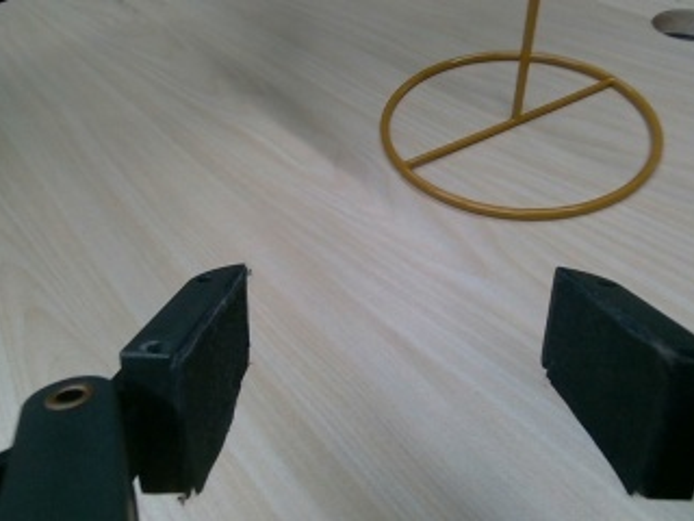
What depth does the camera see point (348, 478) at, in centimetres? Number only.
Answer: 16.9
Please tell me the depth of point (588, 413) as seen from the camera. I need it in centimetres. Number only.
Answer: 8.8
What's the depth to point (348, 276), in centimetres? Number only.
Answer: 22.5
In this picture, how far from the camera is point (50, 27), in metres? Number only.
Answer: 0.457
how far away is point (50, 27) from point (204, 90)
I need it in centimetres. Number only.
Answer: 23.6
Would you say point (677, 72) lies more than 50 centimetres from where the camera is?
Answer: Nope
